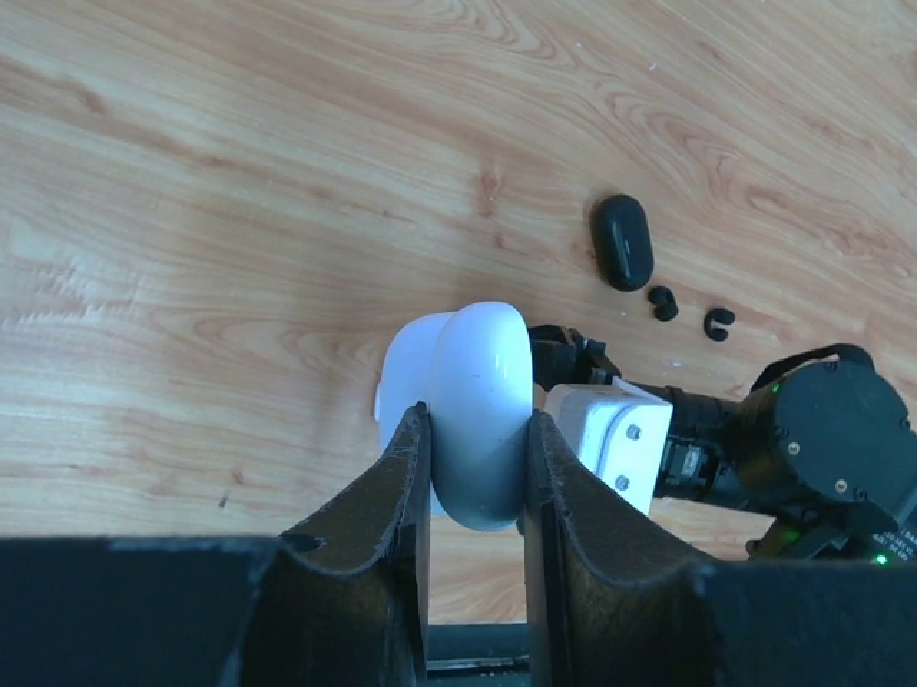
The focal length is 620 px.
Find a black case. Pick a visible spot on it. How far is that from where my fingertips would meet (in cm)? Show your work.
Where the fingertips would meet: at (483, 422), depth: about 14.9 cm
Black case: at (623, 241), depth: about 41.5 cm
Ahead = object depth - fingertip depth = 41.5 - 14.9 = 26.6 cm
Right of the fingertips: about 9.1 cm
Down from the fingertips: about -9.0 cm
Straight-line distance = sqrt(ahead^2 + right^2 + down^2) = sqrt(26.6^2 + 9.1^2 + (-9.0)^2) = 29.5 cm
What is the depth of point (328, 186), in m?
0.339
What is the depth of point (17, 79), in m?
0.269
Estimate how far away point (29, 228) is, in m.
0.278
